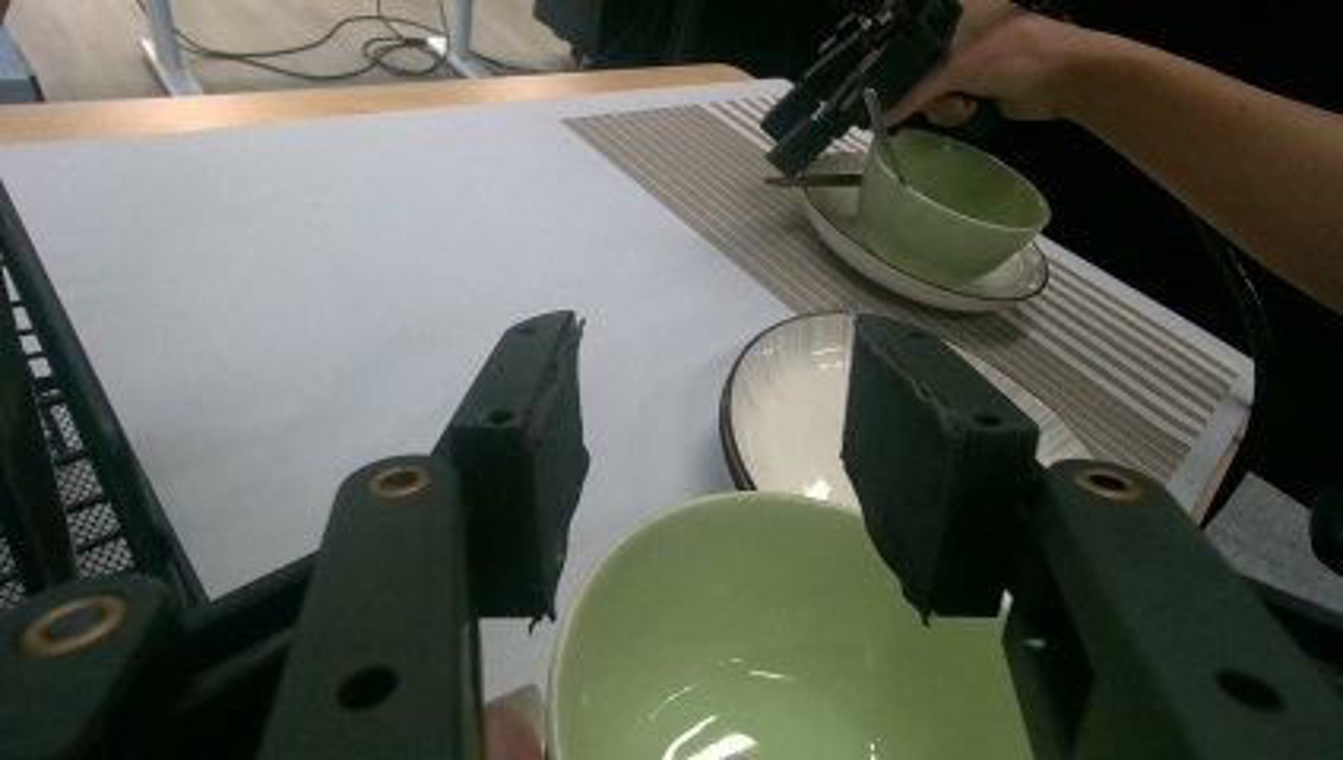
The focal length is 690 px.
### I'm wondering whether the green bowl seen at 948,220 is less wide than 0.25m.
yes

### I want to know how far the metal spoon seen at 882,144 is from the green bowl seen at 948,220.
0.067m

### Along the viewing direction, how far away is the green bowl seen at 948,220?
0.399m

